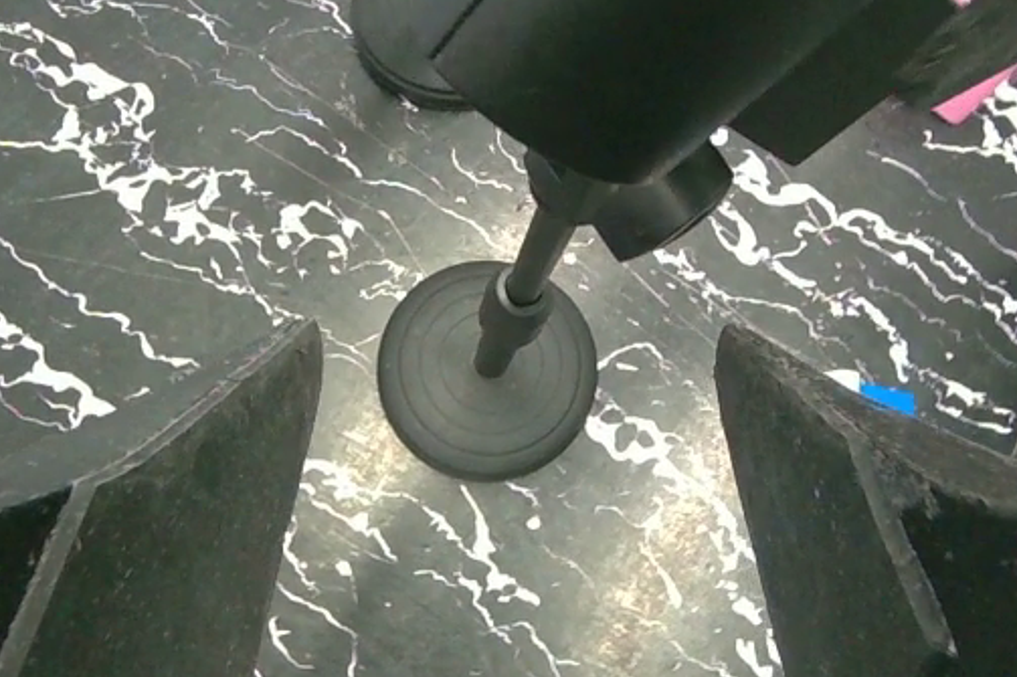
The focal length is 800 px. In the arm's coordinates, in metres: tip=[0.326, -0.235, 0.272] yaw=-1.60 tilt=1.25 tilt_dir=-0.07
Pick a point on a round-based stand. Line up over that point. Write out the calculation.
Round-based stand: at (486, 431)
Going straight down, the gripper lands at: (455, 475)
Error right in the picture ≈ 0.013 m
Error up in the picture ≈ 0.020 m
Picture right, in the arm's axes = (cos(yaw), sin(yaw)) = (cos(-1.60), sin(-1.60)) = (-0.029, -1.000)
Picture up, in the arm's axes = (-sin(yaw), cos(yaw)) = (1.000, -0.029)
Move = error right * picture right + error up * picture up = 0.013 * (-0.029, -1.000) + 0.020 * (1.000, -0.029) = (0.020, -0.014) m
New position = tip + move = (0.326, -0.235) + (0.020, -0.014) = (0.346, -0.249) m
Length of the move = sqrt(0.020^2 + (-0.014)^2) = 0.024 m
Lined up to begin with (within 0.02 m)? 0.024 >= 0.02, so no
